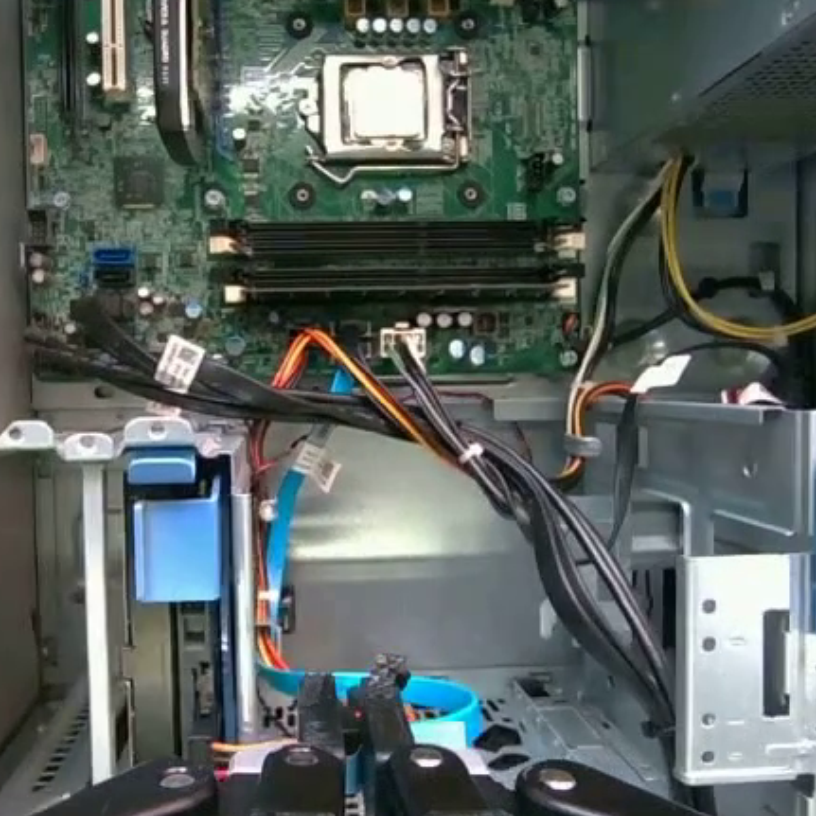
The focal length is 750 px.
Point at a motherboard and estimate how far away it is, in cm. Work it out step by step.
Pixel: (286, 139)
Edges: (29, 164), (578, 164)
Size in the image = 578 - 29 = 549 px
Actual size ~ 24.2 cm
Distance = focal length * actual size / size in the image = 750 * 24.2 / 549 = 33.1 cm
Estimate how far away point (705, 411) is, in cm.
23.3
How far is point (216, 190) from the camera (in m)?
0.328
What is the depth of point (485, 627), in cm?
35.8
